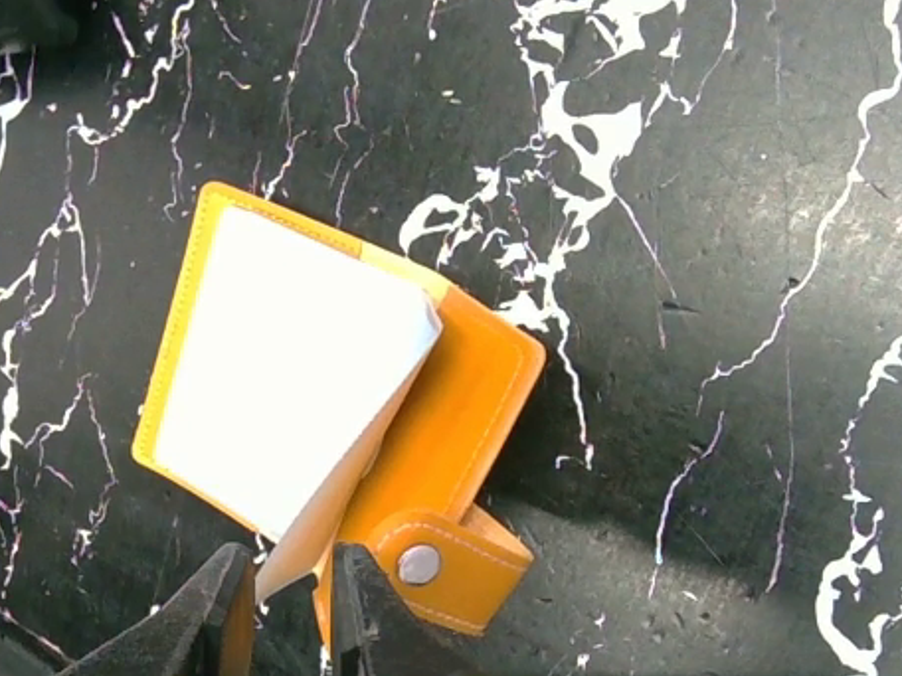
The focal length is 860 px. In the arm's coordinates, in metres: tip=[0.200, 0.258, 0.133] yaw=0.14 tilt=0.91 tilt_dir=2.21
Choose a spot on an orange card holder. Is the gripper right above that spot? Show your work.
Orange card holder: at (481, 402)
Going straight down, the gripper lands at: (440, 510)
Gap right in the image ~ 0.010 m
Gap up in the image ~ 0.026 m
Image right, in the arm's axes = (cos(yaw), sin(yaw)) = (cos(0.14), sin(0.14)) = (0.990, 0.140)
Image up, in the arm's axes = (-sin(yaw), cos(yaw)) = (-0.140, 0.990)
Move = gap right * image right + gap up * image up = 0.010 * (0.990, 0.140) + 0.026 * (-0.140, 0.990) = (0.006, 0.027) m
New position = tip + move = (0.200, 0.258) + (0.006, 0.027) = (0.206, 0.285) m
Length of the move = sqrt(0.006**2 + 0.027**2) = 0.028 m
Lined up (within 0.02 m)? 0.028 >= 0.02, so no
